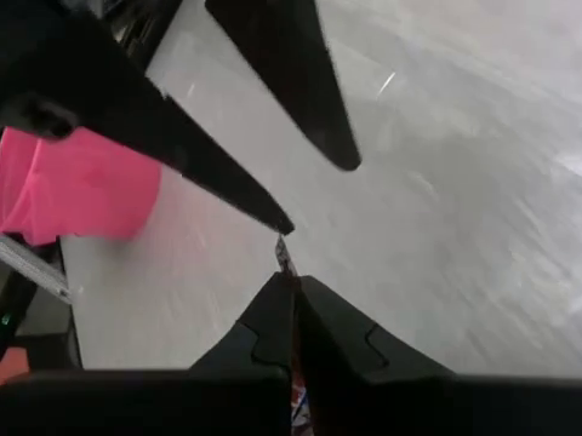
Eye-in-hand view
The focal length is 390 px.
Prompt: Which sits further from the lens, the surface at [410, 233] or the surface at [87, 225]? Return JSON.
Response: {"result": "surface at [87, 225]"}

Prompt: What's the distance to the surface at [524, 311] from the camera position in millimetres? Return JSON.
Response: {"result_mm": 169}

Prompt: Guess how far the surface at [254, 199] is from the lens. (in millimetres) Return JSON.
Response: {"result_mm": 108}

